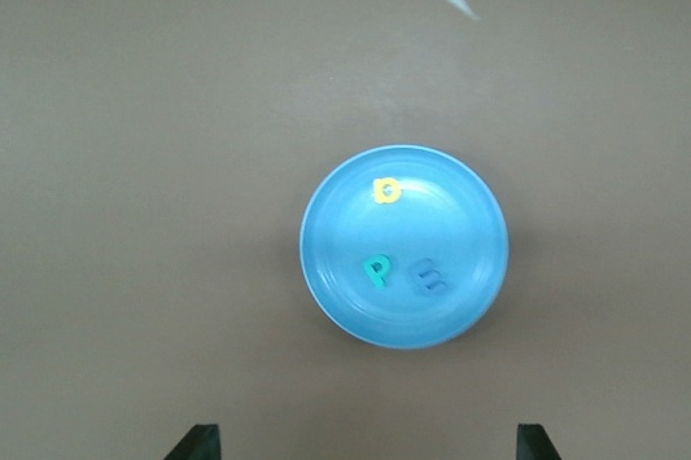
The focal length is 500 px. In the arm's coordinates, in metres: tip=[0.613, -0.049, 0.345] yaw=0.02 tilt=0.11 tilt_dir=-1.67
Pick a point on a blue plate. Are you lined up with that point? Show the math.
Blue plate: at (405, 232)
Going straight down, the gripper lands at: (395, 242)
Offset right in the image ≈ 0.009 m
Offset up in the image ≈ 0.009 m
Image right, in the arm's axes = (cos(yaw), sin(yaw)) = (cos(0.02), sin(0.02)) = (1.000, 0.020)
Image up, in the arm's axes = (-sin(yaw), cos(yaw)) = (-0.020, 1.000)
Move = offset right × image right + offset up × image up = 0.009 × (1.000, 0.020) + 0.009 × (-0.020, 1.000) = (0.009, 0.009) m
Goal = tip + move = (0.613, -0.049) + (0.009, 0.009) = (0.622, -0.040) m
Length of the move = √(0.009² + 0.009²) = 0.013 m
Lined up (within 0.02 m)? 0.013 < 0.02, so yes
